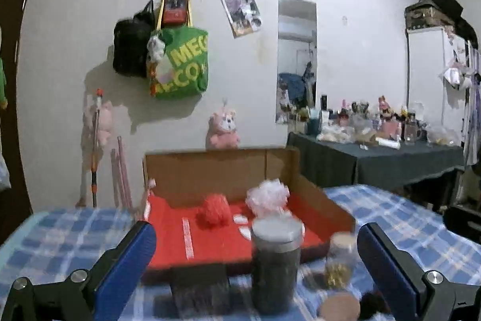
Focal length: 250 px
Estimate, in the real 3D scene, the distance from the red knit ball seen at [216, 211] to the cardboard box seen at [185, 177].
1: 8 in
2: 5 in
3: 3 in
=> 2
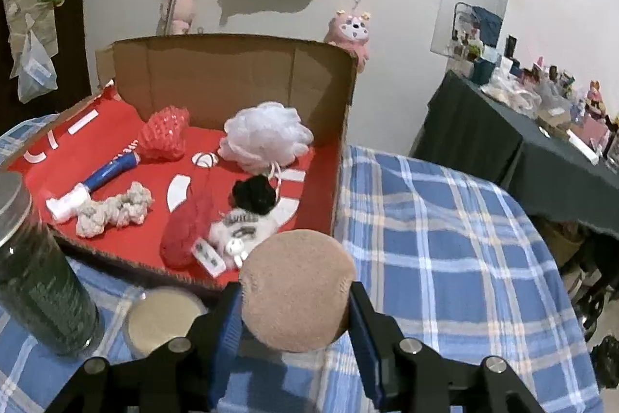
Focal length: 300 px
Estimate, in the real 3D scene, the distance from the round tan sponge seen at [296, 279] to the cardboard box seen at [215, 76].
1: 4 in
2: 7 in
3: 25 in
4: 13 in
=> 4
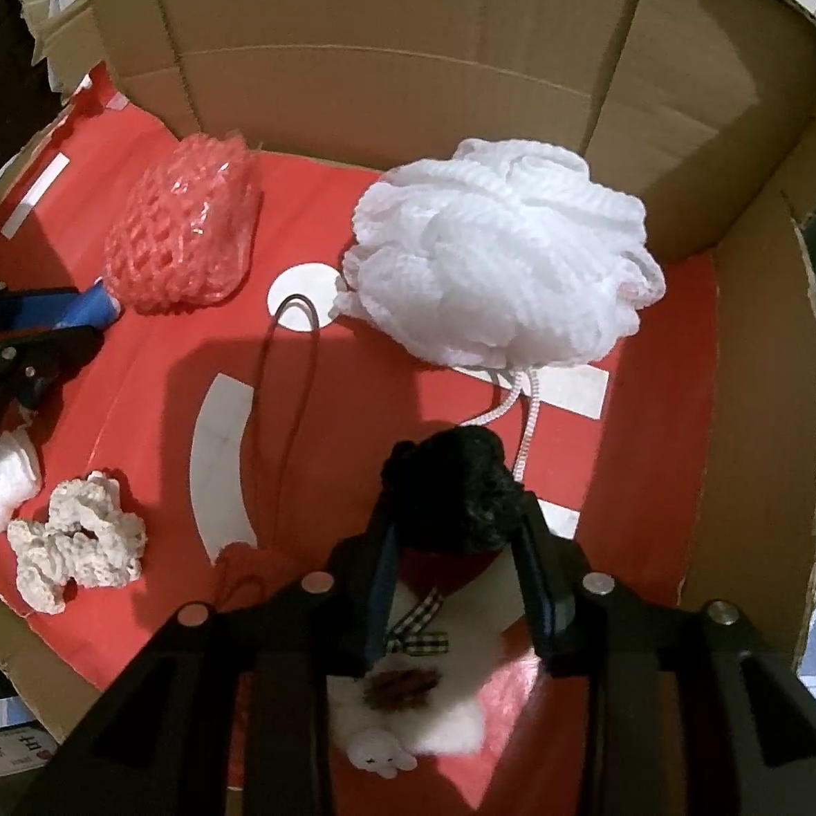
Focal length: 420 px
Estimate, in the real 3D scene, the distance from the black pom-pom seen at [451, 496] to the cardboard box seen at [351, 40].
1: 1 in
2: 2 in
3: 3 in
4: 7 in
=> 4
